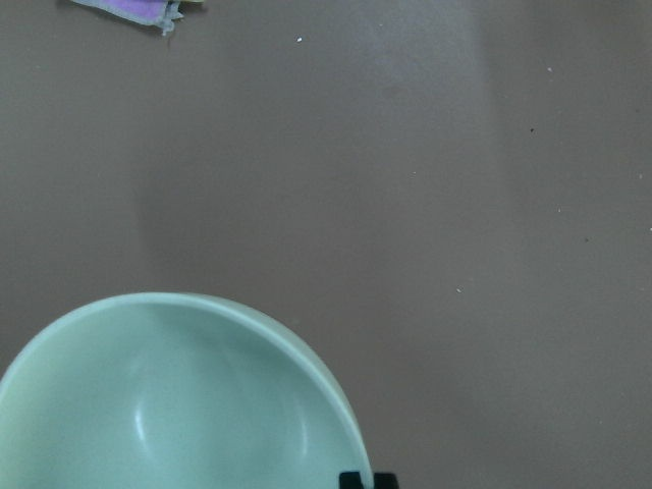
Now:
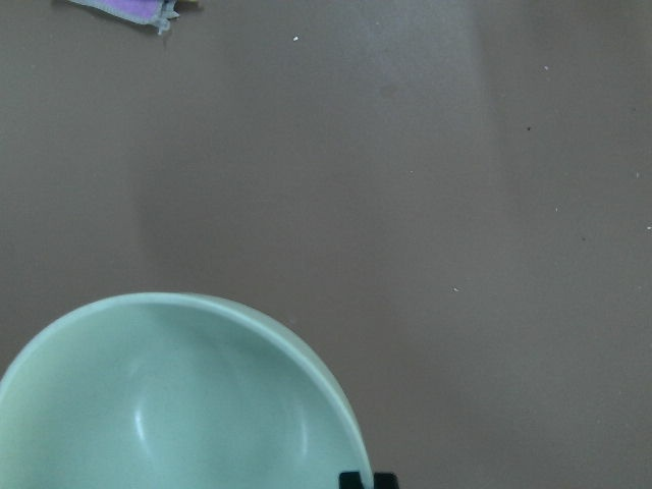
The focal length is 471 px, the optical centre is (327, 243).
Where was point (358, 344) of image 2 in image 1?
[360, 345]
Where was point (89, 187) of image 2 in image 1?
[92, 187]
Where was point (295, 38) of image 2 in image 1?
[299, 39]
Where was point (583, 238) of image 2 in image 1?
[585, 240]
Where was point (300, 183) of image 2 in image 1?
[302, 184]
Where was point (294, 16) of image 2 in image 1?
[298, 17]
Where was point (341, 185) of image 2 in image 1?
[344, 186]
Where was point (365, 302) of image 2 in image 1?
[367, 302]
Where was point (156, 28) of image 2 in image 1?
[160, 29]
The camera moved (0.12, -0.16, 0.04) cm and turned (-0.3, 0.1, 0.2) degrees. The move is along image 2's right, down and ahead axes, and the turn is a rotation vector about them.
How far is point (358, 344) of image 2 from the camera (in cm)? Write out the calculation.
In image 1: (360, 345)
Lens distortion: small
Without the rotation = (360, 345) rotated by (0.3, -0.1, -0.2) degrees = (359, 342)
Shift in y = 342 − 344 = -2 px, too small to triangulate
Estimated depth ≈ 35.3 cm
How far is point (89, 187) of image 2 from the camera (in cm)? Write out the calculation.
In image 1: (92, 187)
Lens distortion: small
Without the rotation = (92, 187) rotated by (0.3, -0.1, -0.2) degrees = (91, 185)
Shift in x = 91 − 89 = 2 px, too small to triangulate
Estimated depth ≈ 38.5 cm
